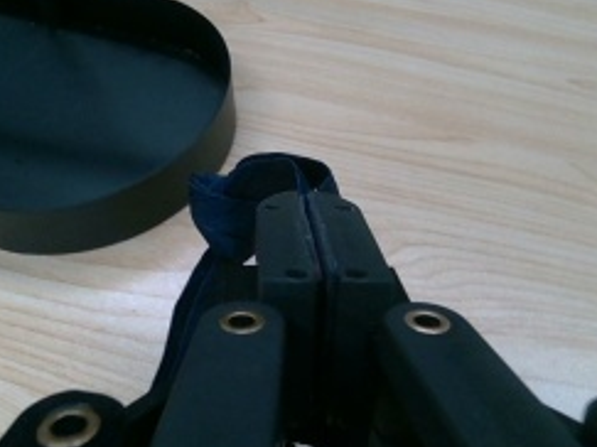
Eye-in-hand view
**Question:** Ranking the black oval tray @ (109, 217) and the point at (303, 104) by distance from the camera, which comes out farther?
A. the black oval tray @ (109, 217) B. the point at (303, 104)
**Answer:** B

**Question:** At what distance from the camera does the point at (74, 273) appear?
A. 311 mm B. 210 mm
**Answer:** B

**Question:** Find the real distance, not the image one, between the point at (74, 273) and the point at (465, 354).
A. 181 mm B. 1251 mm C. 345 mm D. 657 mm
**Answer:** A

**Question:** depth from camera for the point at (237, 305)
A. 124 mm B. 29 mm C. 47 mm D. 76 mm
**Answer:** D

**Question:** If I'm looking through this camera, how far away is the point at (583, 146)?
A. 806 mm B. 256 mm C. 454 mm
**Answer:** B

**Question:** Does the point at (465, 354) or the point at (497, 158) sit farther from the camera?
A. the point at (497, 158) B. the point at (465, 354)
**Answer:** A

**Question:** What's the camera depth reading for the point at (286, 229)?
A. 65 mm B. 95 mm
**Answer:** B

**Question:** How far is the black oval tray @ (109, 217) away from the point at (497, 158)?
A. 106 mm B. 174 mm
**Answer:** B

